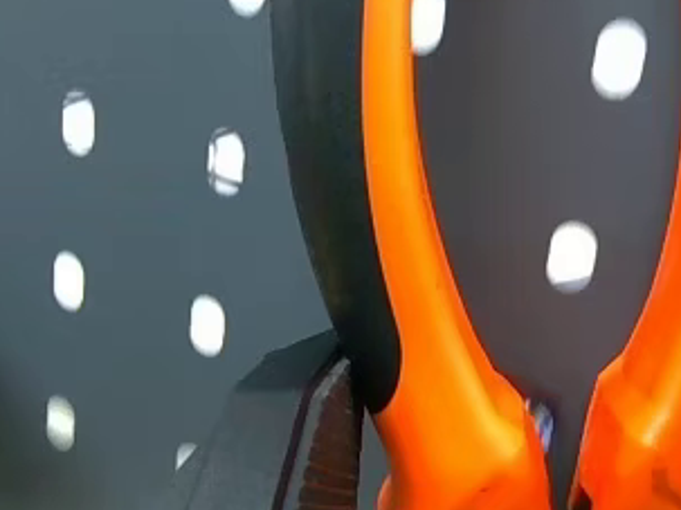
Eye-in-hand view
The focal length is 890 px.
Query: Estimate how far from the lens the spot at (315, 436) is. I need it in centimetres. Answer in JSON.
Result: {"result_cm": 7.4}
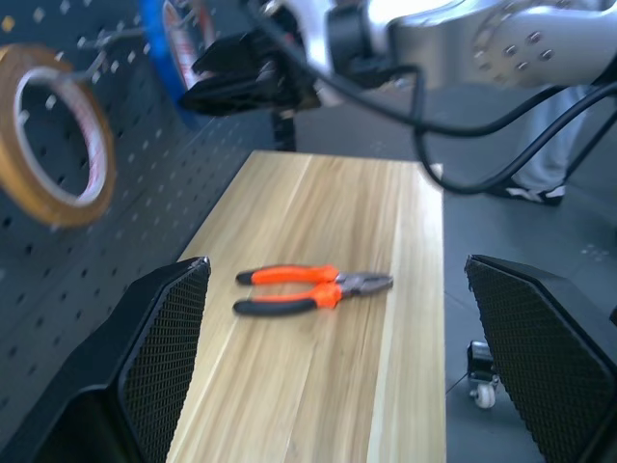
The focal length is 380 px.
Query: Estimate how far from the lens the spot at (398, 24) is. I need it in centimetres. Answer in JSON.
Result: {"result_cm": 21.6}
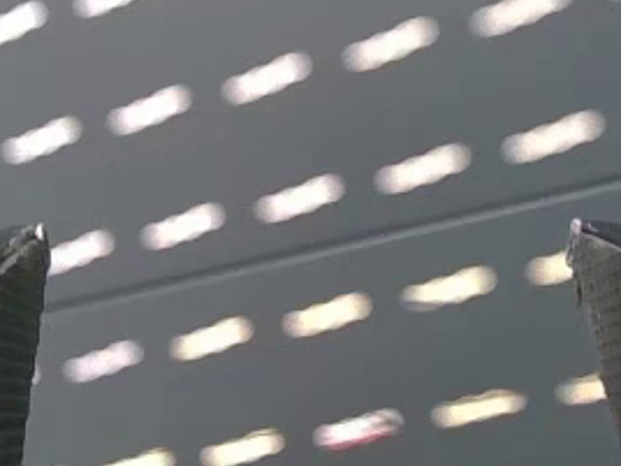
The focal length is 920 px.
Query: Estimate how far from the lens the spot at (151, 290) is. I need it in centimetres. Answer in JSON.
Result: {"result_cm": 23.0}
